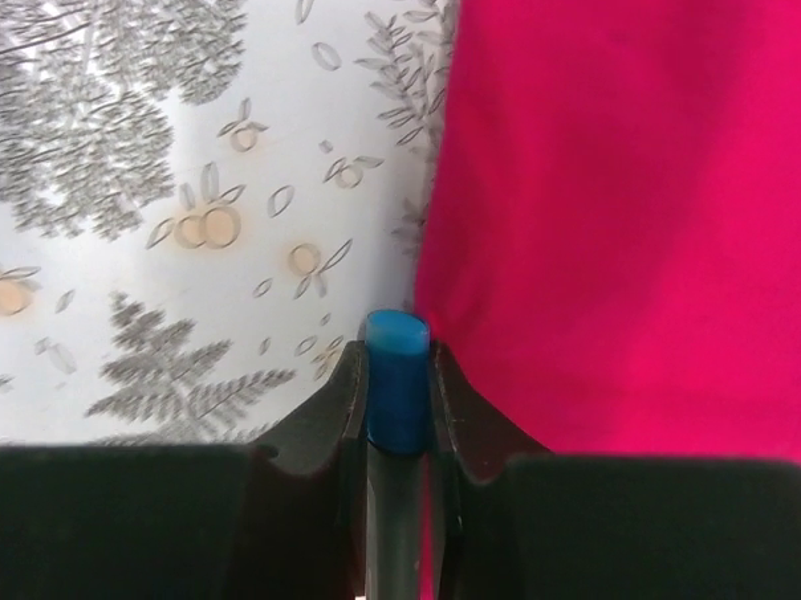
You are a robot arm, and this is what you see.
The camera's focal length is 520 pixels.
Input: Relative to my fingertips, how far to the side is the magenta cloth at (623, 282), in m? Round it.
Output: 0.06 meters to the right
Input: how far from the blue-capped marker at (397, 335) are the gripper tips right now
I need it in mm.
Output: around 19 millimeters
